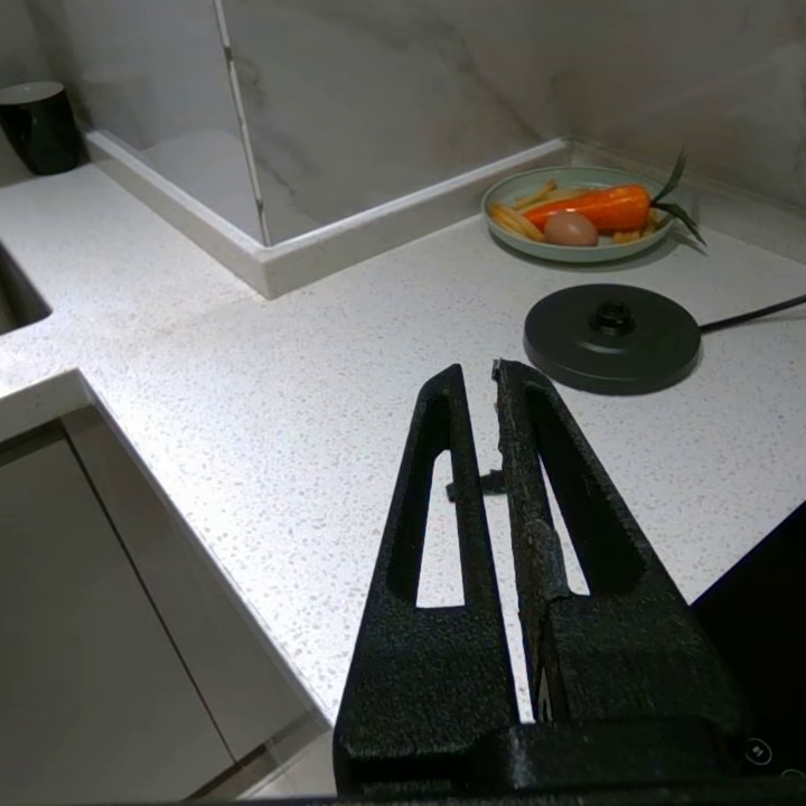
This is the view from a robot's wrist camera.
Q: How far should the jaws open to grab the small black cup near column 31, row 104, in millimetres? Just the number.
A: 88
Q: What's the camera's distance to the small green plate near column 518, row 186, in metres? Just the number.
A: 0.802
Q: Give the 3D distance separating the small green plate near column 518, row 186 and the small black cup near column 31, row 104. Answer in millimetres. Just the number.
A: 619
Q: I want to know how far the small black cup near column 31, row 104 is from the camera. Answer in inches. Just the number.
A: 35.3
